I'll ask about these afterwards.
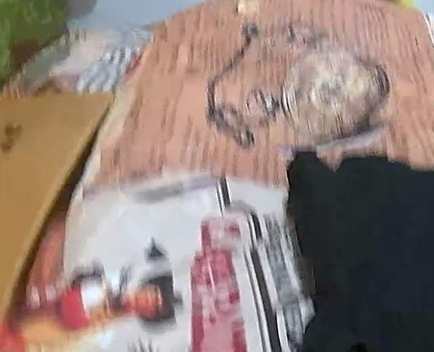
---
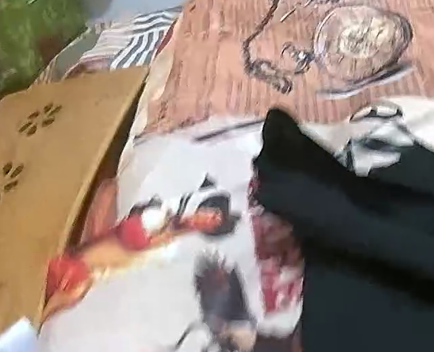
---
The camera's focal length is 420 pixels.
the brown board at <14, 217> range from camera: 467 mm
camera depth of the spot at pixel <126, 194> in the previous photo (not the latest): 391 mm
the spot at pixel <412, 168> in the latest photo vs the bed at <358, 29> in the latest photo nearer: The spot at pixel <412, 168> in the latest photo
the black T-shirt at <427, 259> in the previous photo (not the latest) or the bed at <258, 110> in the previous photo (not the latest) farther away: The bed
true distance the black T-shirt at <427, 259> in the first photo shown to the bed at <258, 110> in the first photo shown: 289 mm
